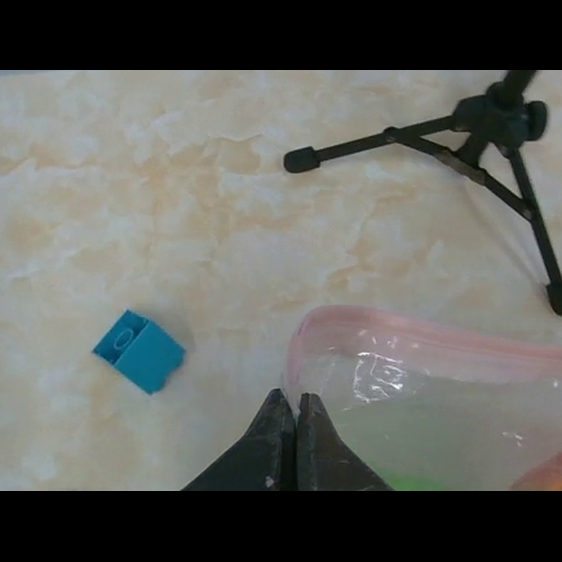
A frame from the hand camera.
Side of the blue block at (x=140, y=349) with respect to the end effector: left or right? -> left
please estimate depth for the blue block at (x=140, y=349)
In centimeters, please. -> 29.3
